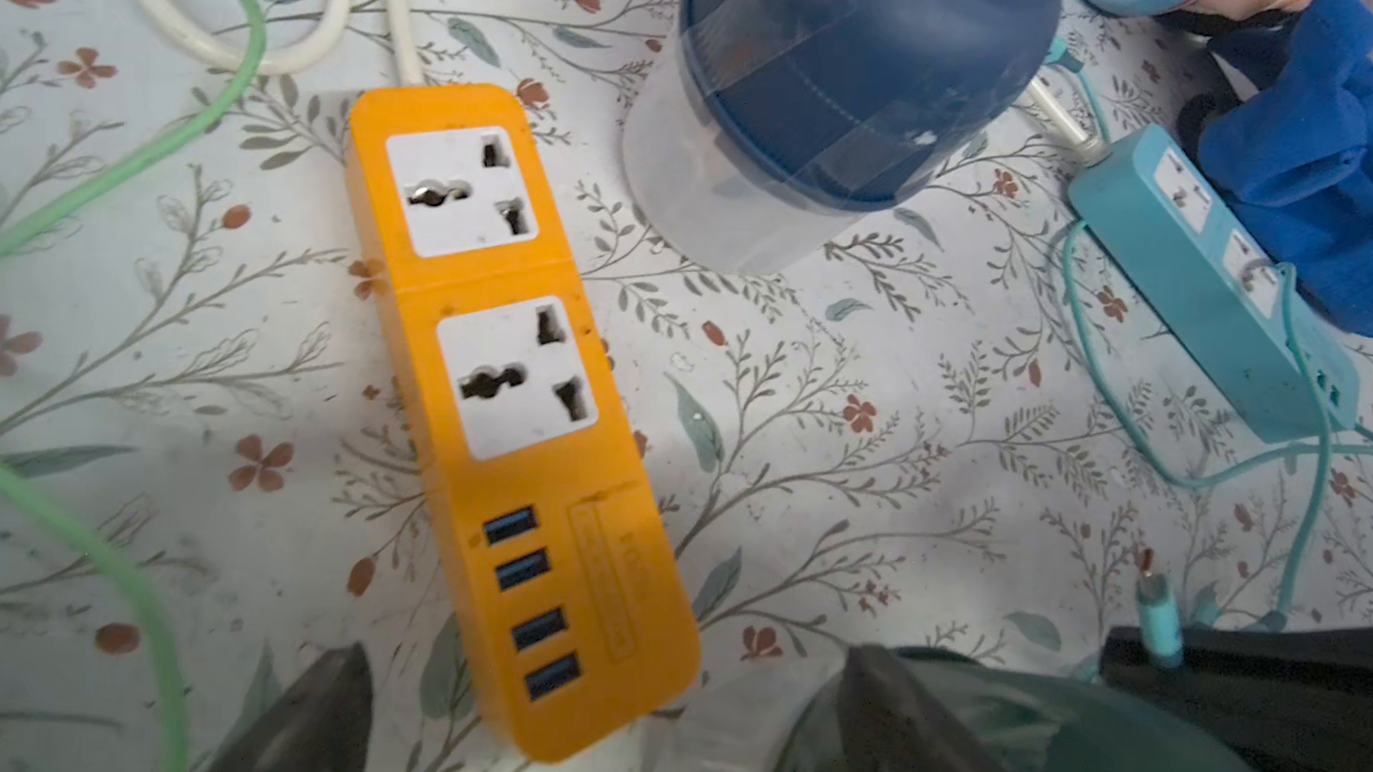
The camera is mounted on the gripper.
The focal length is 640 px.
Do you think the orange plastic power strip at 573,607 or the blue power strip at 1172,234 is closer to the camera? the orange plastic power strip
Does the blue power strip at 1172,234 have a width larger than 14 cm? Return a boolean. false
